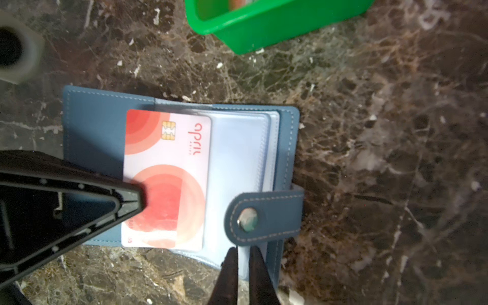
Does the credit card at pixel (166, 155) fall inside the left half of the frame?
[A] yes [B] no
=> A
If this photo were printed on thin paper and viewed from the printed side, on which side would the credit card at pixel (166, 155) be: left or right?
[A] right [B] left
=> B
